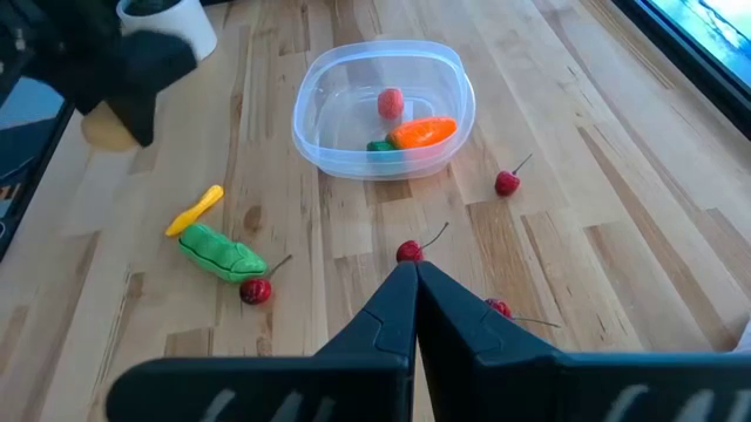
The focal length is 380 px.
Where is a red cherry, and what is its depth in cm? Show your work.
Position in the image: (256, 286)
Edges: (239, 291), (271, 291)
Span in pixels = 271 - 239 = 32 px
Actual span ≈ 2.6 cm
Depth = focal length · actual span / span in pixels = 380 · 2.6 / 32 = 30.9 cm
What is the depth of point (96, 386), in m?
0.297
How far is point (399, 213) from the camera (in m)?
0.356
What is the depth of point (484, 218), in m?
0.343
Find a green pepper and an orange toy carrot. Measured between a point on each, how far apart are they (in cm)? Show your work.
Green pepper: at (220, 256), depth ≈ 31.6 cm
Orange toy carrot: at (426, 130), depth ≈ 36.0 cm
Difference across the image ≈ 20.9 cm
Depth difference = 36.0 - 31.6 = 4.4 cm
Total distance = √(difference across the image² + depth difference²) = √(20.9² + 4.4²) = 21.4 cm
